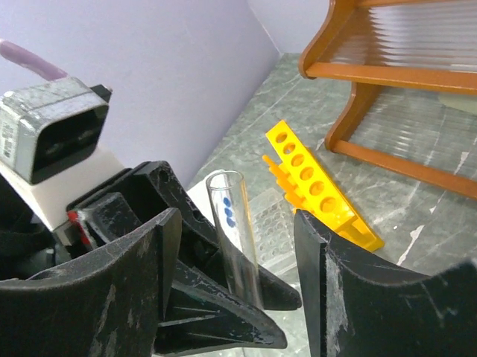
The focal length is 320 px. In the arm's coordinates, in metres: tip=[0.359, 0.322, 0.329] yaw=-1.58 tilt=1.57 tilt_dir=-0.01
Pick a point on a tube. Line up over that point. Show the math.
Tube: at (244, 273)
Where the gripper would land: (412, 348)
Offset right in the image ≈ -0.019 m
Offset up in the image ≈ -0.011 m, ignoring height (the point only appears above the landing spot because of the viewpoint)
Image right, in the arm's axes = (cos(yaw), sin(yaw)) = (cos(-1.58), sin(-1.58)) = (-0.009, -1.000)
Image up, in the arm's axes = (-sin(yaw), cos(yaw)) = (1.000, -0.009)
Move = offset right × image right + offset up × image up = -0.019 × (-0.009, -1.000) + (-0.011) × (1.000, -0.009) = (-0.011, 0.019) m
New position = tip + move = (0.359, 0.322) + (-0.011, 0.019) = (0.348, 0.341) m
Length of the move = √((-0.011)² + 0.019²) = 0.022 m
Lined up before the move (within 0.02 m)? 0.022 ≥ 0.02, so no
